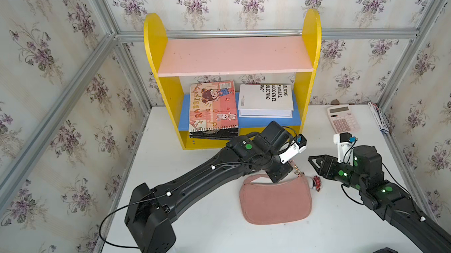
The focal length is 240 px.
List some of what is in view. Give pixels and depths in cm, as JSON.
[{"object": "pink spiral notebook", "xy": [213, 106], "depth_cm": 102.1}, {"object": "blue white slim box", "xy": [378, 114], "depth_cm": 120.0}, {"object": "black Moon and Sixpence book", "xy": [205, 134], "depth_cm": 108.2}]
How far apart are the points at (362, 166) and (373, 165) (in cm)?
2.8
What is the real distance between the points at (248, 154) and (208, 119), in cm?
48.0
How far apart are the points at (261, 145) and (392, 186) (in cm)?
33.1
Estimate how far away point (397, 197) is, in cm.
56.6
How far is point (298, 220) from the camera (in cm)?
84.6
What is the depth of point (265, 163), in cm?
56.0
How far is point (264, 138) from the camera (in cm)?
59.4
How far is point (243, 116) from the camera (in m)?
0.988
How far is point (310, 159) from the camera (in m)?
0.781
